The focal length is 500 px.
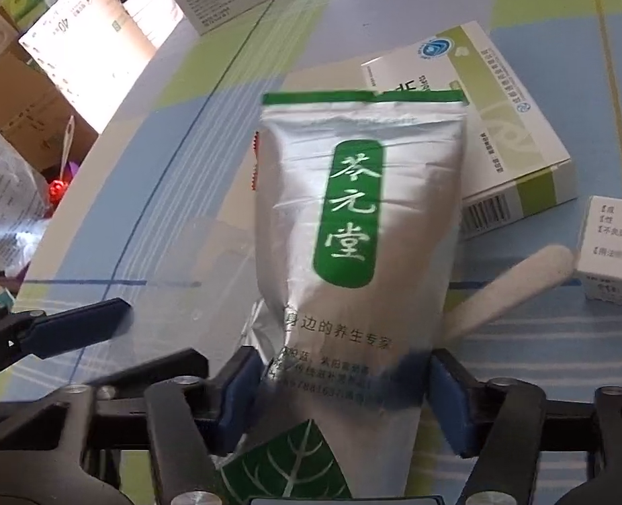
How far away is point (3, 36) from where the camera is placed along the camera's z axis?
45.55 inches

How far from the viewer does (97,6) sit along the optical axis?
105.2cm

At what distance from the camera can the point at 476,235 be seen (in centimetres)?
19.7

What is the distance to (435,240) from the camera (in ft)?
0.464

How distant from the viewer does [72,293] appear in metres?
0.319

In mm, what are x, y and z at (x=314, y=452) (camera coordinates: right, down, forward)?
(0, 48, 114)

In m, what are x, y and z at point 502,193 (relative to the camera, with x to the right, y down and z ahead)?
(0.071, -0.022, 0.178)

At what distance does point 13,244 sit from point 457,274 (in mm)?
990

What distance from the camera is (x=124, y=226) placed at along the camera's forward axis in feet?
1.087

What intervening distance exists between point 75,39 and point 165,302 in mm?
986

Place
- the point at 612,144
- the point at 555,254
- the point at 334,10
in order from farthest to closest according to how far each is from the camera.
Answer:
the point at 334,10 > the point at 612,144 > the point at 555,254

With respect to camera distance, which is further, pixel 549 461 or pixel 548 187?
pixel 548 187

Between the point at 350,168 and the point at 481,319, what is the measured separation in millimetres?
71

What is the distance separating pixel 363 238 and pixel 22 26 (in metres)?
1.406

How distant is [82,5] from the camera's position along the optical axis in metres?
1.006

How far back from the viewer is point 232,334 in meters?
0.232

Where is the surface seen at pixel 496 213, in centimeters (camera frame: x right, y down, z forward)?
(7.2, -1.5, 18.6)

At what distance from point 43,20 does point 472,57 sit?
3.330 feet

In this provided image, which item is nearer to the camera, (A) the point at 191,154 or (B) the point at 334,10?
(A) the point at 191,154

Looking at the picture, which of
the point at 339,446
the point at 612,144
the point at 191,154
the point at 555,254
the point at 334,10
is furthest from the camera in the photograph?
the point at 334,10

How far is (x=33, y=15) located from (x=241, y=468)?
4.520ft

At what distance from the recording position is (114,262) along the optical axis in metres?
0.314

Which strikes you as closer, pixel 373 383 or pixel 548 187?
pixel 373 383
